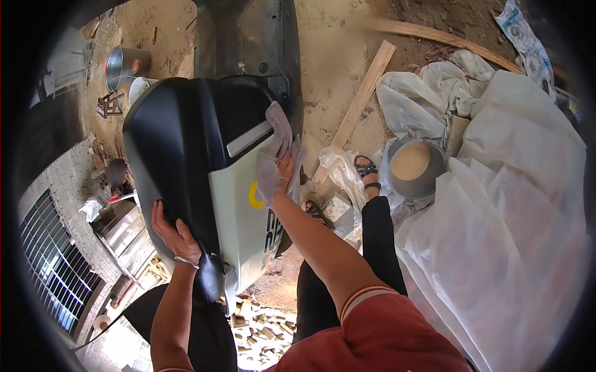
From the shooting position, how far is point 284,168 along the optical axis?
1.558 feet

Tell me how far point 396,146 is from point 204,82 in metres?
0.844

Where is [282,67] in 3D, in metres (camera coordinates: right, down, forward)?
(-0.075, -0.350, 0.454)

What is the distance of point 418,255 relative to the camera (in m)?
0.617

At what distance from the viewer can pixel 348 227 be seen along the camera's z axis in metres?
1.053

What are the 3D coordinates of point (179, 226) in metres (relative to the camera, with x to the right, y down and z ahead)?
(-0.258, 0.072, 0.313)

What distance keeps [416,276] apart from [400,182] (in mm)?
468

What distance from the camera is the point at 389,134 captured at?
834 mm

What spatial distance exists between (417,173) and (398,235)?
0.348 metres

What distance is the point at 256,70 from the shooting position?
0.475 metres

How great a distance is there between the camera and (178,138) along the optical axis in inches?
11.91

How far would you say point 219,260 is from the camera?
41.6 centimetres

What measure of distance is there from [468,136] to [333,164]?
645 millimetres

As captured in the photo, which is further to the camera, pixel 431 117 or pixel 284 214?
pixel 431 117

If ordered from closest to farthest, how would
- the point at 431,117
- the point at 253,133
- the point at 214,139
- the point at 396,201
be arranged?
the point at 214,139 → the point at 253,133 → the point at 431,117 → the point at 396,201

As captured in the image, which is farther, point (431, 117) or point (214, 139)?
point (431, 117)

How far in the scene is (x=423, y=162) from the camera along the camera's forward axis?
0.853 meters

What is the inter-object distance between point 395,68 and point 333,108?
0.358 m

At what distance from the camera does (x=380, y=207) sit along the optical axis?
29.81 inches

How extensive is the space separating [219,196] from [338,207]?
75.3cm

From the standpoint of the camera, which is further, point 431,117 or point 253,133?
point 431,117

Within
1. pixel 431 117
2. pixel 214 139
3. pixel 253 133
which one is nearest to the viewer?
pixel 214 139

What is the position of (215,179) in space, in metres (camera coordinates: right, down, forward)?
(-0.198, -0.023, 0.370)
